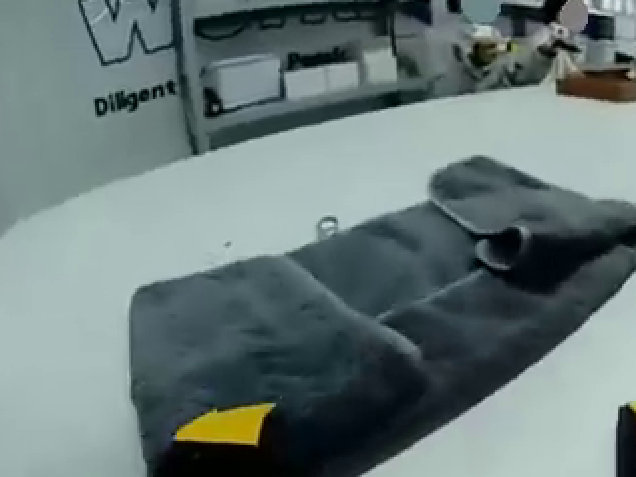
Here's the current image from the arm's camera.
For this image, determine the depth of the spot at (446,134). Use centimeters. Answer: 82.0 cm or so.
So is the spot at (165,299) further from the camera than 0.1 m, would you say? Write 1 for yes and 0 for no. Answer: 1
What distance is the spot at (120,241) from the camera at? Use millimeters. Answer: I'd say 478 mm.
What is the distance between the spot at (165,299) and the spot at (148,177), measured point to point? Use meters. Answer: Just about 0.461 m.
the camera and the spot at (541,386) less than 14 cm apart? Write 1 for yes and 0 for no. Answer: 0
